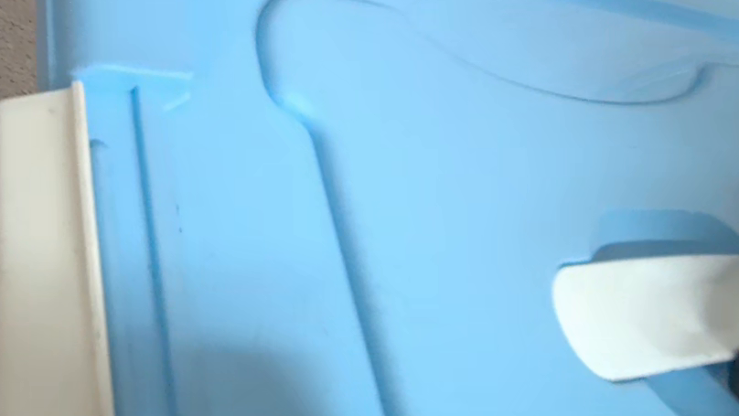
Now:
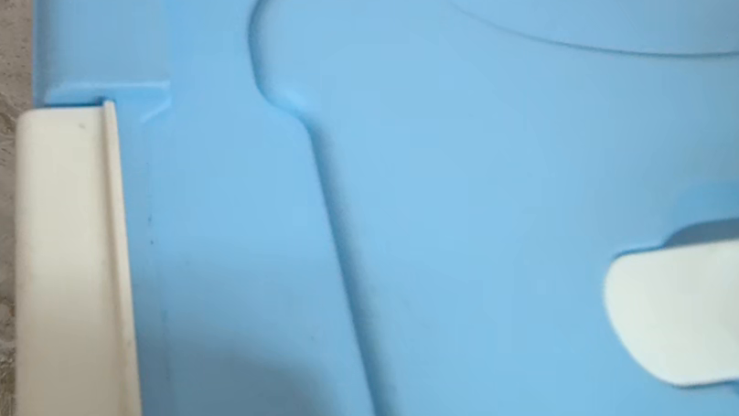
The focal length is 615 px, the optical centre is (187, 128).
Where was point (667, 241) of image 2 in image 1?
[594, 257]
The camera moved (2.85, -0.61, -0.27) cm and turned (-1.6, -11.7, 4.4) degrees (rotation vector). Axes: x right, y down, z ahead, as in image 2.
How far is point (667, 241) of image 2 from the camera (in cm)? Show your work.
Match in image 1: (594, 257)
Lens distortion: small, but non-square pixels can throw off triangulation
Estimated depth ≈ 12.7 cm
